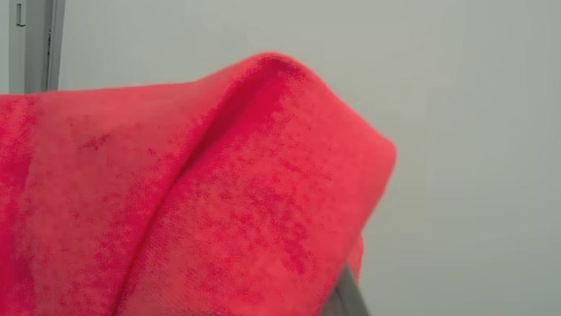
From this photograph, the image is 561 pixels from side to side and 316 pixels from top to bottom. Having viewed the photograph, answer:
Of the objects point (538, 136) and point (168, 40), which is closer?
point (538, 136)

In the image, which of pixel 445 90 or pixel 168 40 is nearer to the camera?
pixel 445 90

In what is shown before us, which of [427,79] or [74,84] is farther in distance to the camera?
[74,84]

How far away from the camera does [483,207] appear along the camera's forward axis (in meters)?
0.536

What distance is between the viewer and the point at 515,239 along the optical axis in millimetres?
534

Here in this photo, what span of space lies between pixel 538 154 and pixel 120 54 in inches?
25.65

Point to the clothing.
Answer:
(145, 206)

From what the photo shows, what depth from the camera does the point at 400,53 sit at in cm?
50.8

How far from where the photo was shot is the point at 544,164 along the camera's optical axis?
0.493 metres

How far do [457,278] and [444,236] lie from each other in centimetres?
6.9

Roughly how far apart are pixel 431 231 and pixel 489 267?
9.3 centimetres

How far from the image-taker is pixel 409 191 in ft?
1.855

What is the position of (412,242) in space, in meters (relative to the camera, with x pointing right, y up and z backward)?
(0.197, -0.126, -0.587)

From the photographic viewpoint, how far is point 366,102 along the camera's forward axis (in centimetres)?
54.6

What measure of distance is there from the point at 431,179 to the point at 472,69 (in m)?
0.156

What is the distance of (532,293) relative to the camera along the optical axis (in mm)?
547

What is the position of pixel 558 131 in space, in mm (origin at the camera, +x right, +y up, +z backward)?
(337, 32, -475)

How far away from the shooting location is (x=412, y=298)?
61.6 centimetres
